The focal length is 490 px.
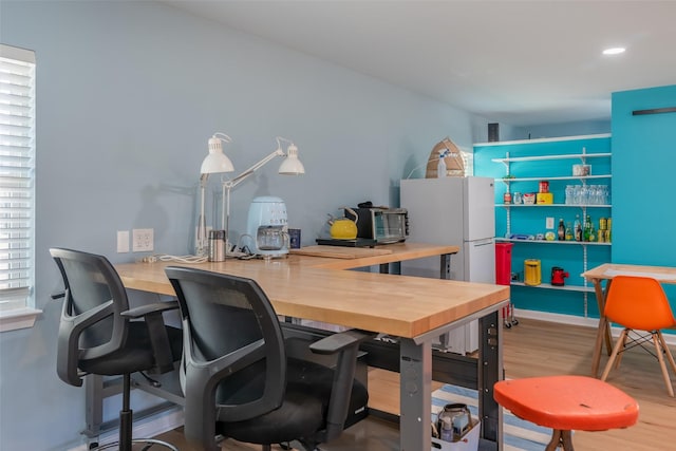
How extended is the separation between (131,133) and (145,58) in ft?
1.40

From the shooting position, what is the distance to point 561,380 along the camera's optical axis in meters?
1.85

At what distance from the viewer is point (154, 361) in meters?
1.89

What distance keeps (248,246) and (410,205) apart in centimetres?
195

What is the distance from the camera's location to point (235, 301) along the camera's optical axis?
1294 millimetres

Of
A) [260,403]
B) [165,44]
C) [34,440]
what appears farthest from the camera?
[165,44]

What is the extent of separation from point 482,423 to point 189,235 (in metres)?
1.88

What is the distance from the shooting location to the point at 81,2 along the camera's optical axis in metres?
2.39

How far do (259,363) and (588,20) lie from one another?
291 cm

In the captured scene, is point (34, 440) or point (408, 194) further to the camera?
point (408, 194)

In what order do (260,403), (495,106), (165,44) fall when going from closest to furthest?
(260,403), (165,44), (495,106)

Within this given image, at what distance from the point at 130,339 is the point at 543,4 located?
278 cm

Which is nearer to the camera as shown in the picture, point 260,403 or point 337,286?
point 260,403

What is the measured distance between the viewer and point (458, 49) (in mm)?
3568

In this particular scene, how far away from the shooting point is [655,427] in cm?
281

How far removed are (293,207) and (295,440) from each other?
228 cm

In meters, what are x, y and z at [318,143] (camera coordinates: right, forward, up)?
(-0.15, 3.77, 0.64)

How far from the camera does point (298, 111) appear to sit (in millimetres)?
3598

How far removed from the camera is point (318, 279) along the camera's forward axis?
200cm

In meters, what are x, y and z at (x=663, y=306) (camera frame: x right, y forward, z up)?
(2.10, 3.12, -0.52)

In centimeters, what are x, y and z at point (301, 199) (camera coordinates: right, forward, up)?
(-27, 363, 20)

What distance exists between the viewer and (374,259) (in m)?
2.95

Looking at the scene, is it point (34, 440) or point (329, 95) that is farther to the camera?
point (329, 95)
